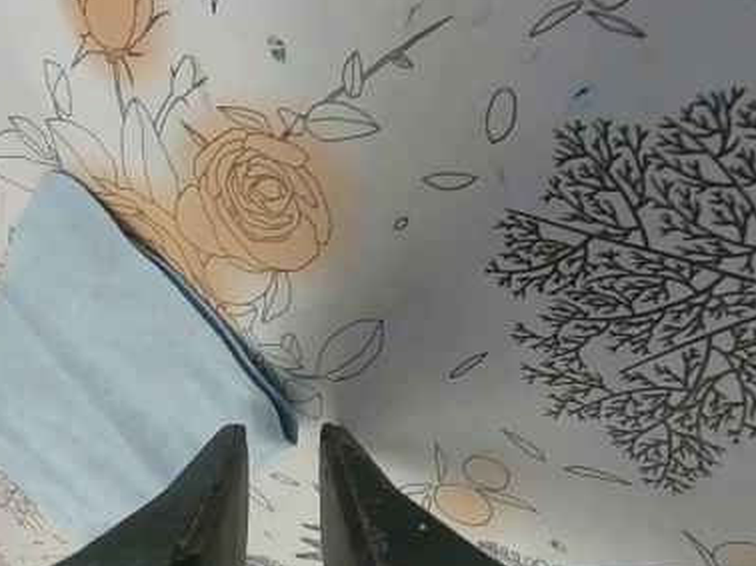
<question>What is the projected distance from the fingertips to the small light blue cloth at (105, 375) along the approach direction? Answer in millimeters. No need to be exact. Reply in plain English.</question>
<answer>Something like 36 mm.</answer>
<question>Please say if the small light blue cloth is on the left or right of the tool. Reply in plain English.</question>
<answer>Looks like left.</answer>
